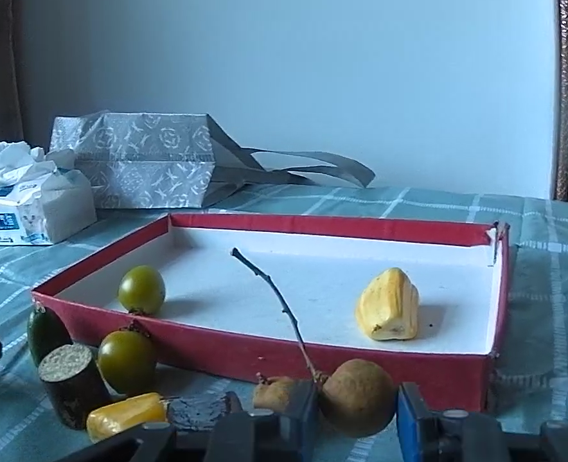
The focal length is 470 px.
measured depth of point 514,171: 0.687 m
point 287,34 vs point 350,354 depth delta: 0.580 m
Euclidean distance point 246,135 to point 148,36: 0.322 m
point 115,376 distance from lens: 0.249 m
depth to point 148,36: 0.926 m
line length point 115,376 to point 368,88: 0.642 m
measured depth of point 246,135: 0.892 m
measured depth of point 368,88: 0.759 m
